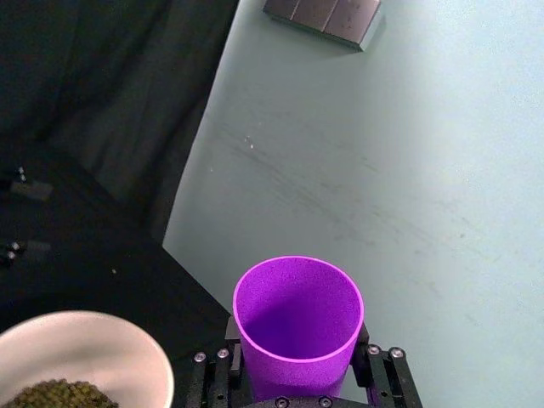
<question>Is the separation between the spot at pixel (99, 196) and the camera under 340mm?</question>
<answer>No</answer>
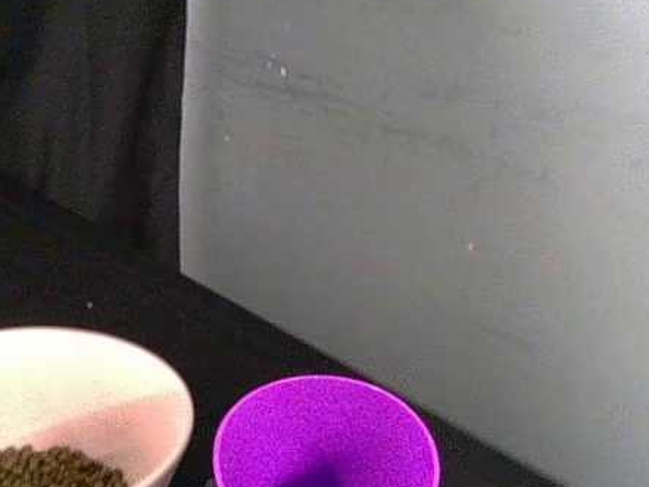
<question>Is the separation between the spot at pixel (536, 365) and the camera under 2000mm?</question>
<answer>Yes</answer>
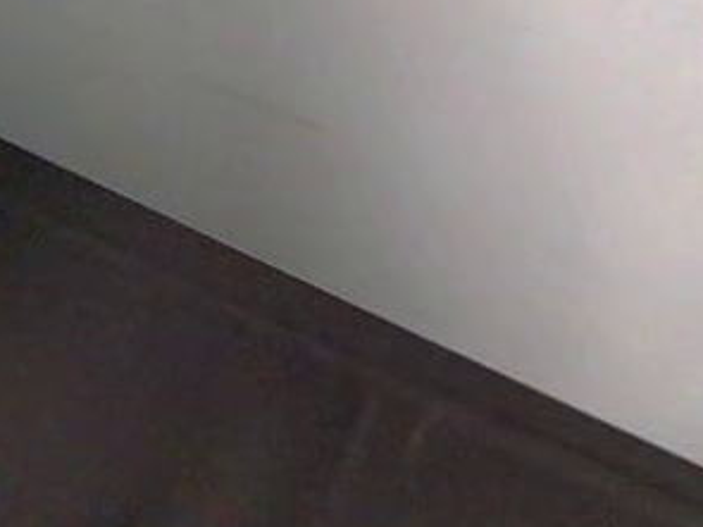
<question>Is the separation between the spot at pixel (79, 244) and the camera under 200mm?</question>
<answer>No</answer>
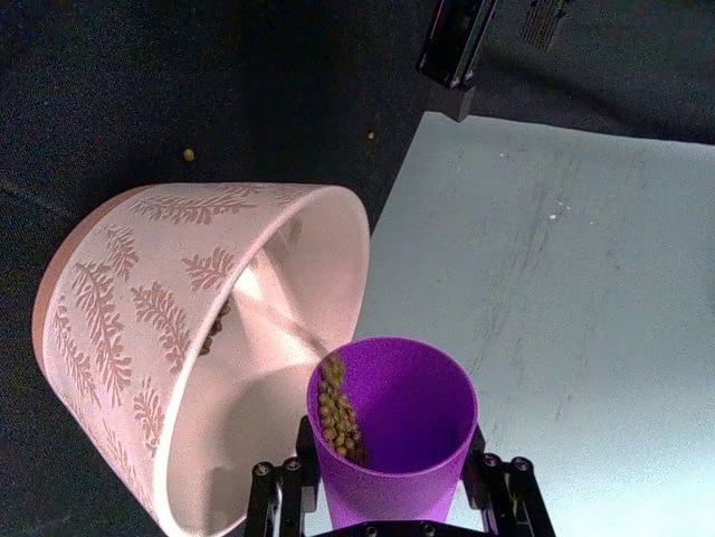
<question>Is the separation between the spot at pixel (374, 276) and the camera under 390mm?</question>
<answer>No</answer>
